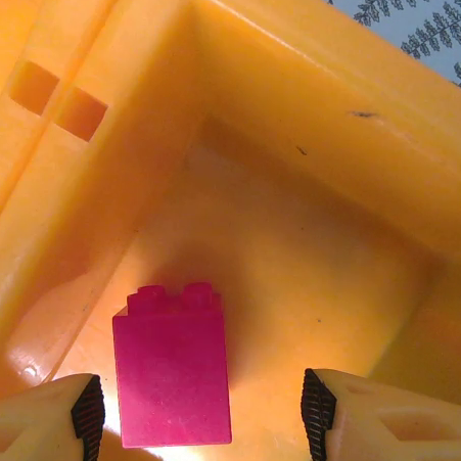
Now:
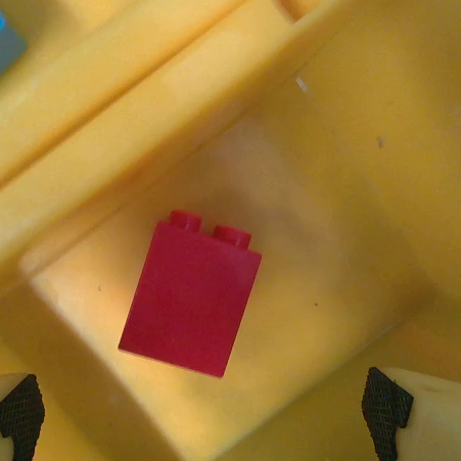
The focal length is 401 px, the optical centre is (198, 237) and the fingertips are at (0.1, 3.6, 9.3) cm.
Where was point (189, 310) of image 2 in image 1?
[175, 387]
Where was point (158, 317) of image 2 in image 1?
[147, 406]
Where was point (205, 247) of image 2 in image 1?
[165, 323]
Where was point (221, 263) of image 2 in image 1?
[184, 332]
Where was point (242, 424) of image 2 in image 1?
out of view
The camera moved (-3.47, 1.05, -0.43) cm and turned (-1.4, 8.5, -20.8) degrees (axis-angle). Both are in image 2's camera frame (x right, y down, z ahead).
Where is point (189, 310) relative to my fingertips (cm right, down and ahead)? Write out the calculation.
In image 1: (175, 387)
Lens distortion: small
With the camera's turn undone = (175, 387) rotated by (1.4, -8.5, 20.8) degrees = (64, 351)
Shift in x = 64 - 189 = -125 px
Pixels from centre = 64 - 198 = -134 px
Depth = (focal length * move right - pixels from centre * move ahead) / shift = (401 * (-3.47) - (-134) * (-0.43)) / (-125) = (-1391.47 - 57.62) / (-125) = -1449.09 / (-125) = 11.6 cm
Right of the camera = (x - centre x) * depth / focal length = (189 - 198) * 11.6 / 401 = -0.3 cm
Down from the camera = (y - centre y) * depth / focal length = (310 - 237) * 11.6 / 401 = 2.1 cm
From the fingertips = (right, down, depth) - fingertips = (-0.3, 2.1, 11.6) - (0.1, 3.6, 9.3) = (-0.4, -1.5, 2.3) cm
Would closing now pinch that exact spot? no
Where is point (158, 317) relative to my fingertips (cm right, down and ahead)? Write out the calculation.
In image 1: (147, 406)
Lens distortion: small
With the camera's turn undone = (147, 406) rotated by (1.4, -8.5, 20.8) degrees = (29, 361)
Shift in x = 29 - 158 = -129 px
Pixels from centre = 29 - 198 = -169 px
Depth = (focal length * move right - pixels from centre * move ahead) / shift = (401 * (-3.47) - (-169) * (-0.43)) / (-129) = (-1391.47 - 72.67) / (-129) = -1464.14 / (-129) = 11.3 cm
Right of the camera = (x - centre x) * depth / focal length = (158 - 198) * 11.3 / 401 = -1.1 cm
Down from the camera = (y - centre y) * depth / focal length = (317 - 237) * 11.3 / 401 = 2.3 cm
From the fingertips = (right, down, depth) - fingertips = (-1.1, 2.3, 11.3) - (0.1, 3.6, 9.3) = (-1.2, -1.3, 2.0) cm
Would closing now pinch that exact spot? no
